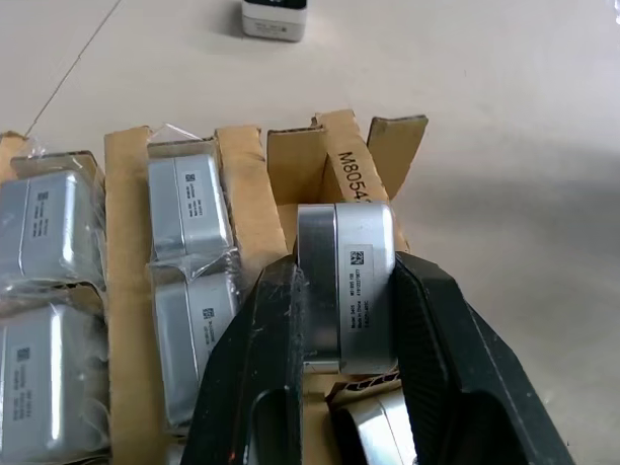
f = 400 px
Q: Depth of the point at (27, 230) from the viewer (inches)? Reply in plain English.
A: Looks like 5.0 inches.
Q: distance from camera to the point at (377, 396) (inches)? Reply in plain English.
A: It's about 4.2 inches away.
Q: Order the point at (273, 25) and the point at (365, 391) by distance to the camera: which is closest? Reply in plain English.
A: It looks like the point at (365, 391) is nearer.
Q: What is the distance between the camera and the point at (96, 196) (inches)? Reply in plain English.
A: Roughly 5.7 inches.
Q: Find the distance between the point at (4, 355) and the camera. Report lengths in inches. Reply in plain English.
A: Looks like 4.2 inches.
Q: What's the z-distance of the point at (257, 290) from the camera (inches)? Reply in plain English.
A: Close to 3.1 inches.
